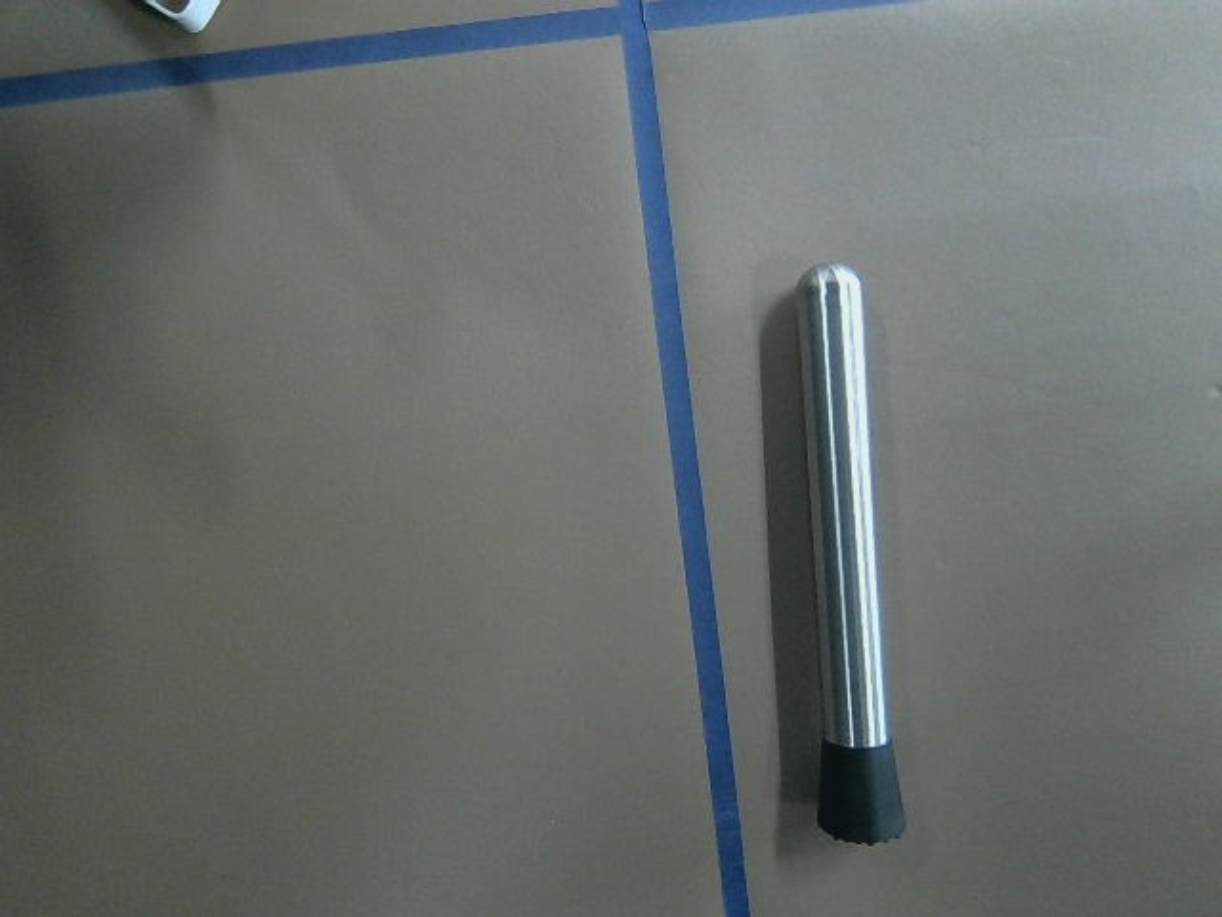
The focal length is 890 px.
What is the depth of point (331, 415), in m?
0.326
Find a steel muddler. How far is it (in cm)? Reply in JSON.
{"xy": [844, 554], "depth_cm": 32.6}
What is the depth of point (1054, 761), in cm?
35.1
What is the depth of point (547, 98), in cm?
31.9
